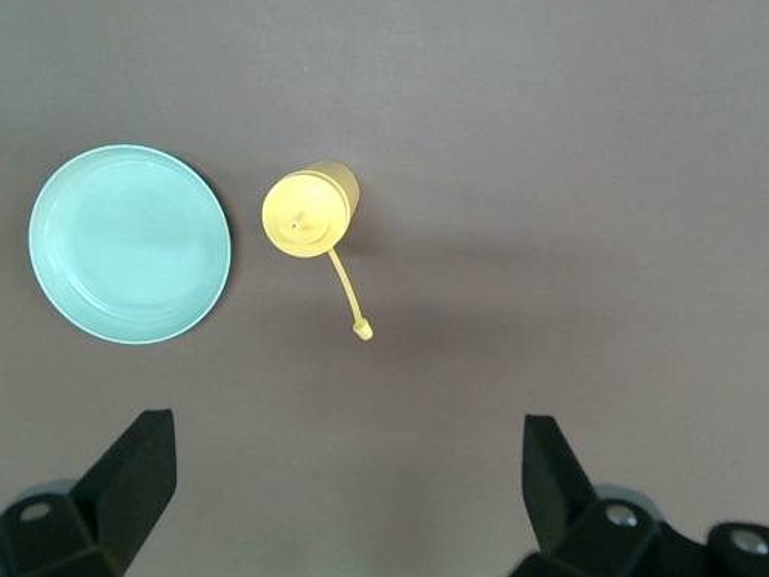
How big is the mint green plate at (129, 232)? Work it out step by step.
True size ≈ 19.6 cm
Edges: (29, 243), (229, 243)
Size in pixels = 229 - 29 = 200 px
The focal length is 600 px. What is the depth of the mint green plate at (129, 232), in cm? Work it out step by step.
Depth = focal length · true size / size in pixels = 600 · 19.6 / 200 = 58.8 cm
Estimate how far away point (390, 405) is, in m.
0.622
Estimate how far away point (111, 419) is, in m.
0.627
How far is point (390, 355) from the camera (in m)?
0.615
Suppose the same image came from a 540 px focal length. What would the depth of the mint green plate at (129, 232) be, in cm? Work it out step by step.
Depth = focal length · true size / size in pixels = 540 · 19.6 / 200 = 52.9 cm
